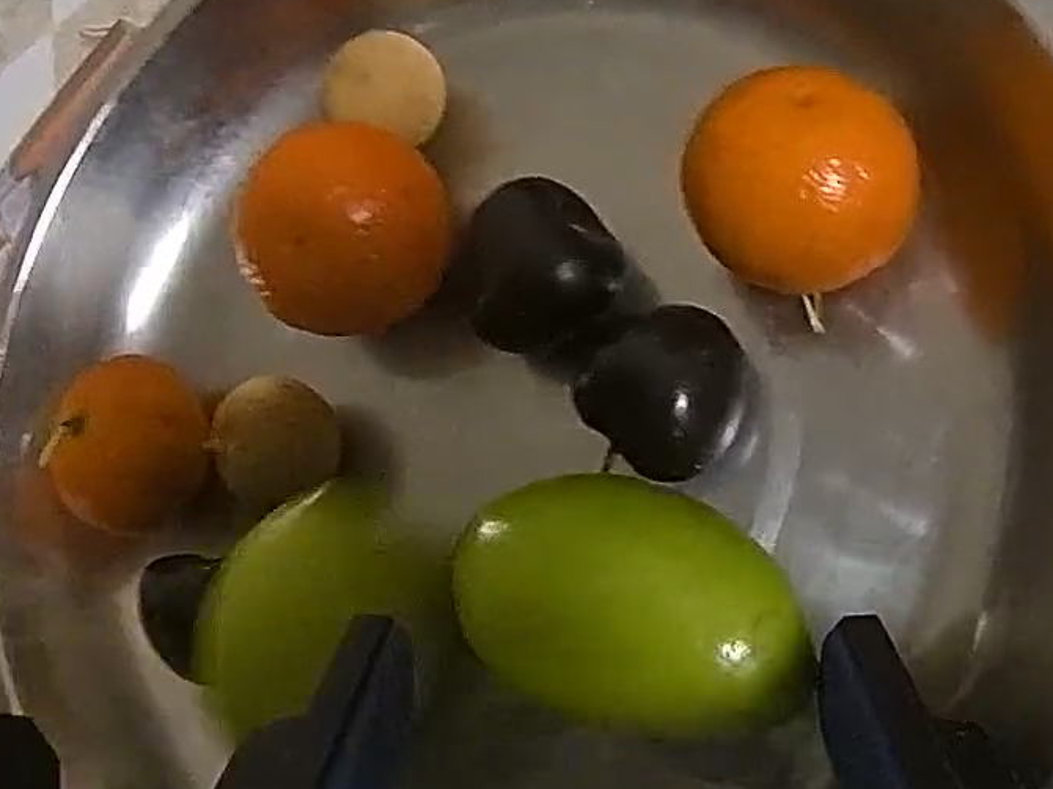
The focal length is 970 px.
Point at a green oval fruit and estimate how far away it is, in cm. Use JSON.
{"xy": [609, 599], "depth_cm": 11.6}
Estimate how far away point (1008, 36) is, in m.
0.127
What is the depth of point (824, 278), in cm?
13.9
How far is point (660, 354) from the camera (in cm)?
14.3
